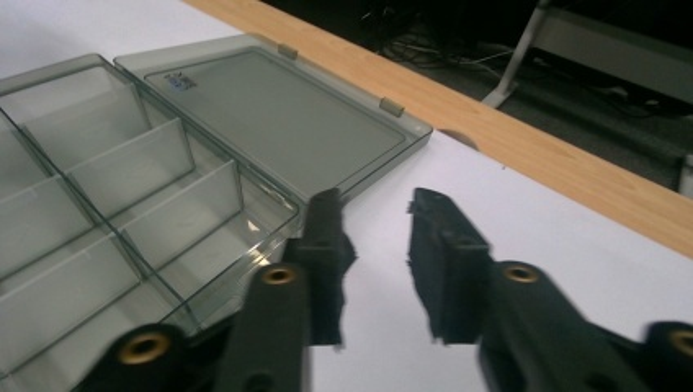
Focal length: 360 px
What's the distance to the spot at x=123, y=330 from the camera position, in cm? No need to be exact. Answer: About 16 cm
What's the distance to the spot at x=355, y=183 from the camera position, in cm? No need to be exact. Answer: About 24 cm
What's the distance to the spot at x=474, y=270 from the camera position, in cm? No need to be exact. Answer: About 7 cm
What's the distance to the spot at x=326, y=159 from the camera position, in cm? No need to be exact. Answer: About 25 cm
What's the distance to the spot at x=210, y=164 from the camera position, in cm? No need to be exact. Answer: About 22 cm
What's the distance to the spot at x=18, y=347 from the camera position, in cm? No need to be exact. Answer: About 14 cm
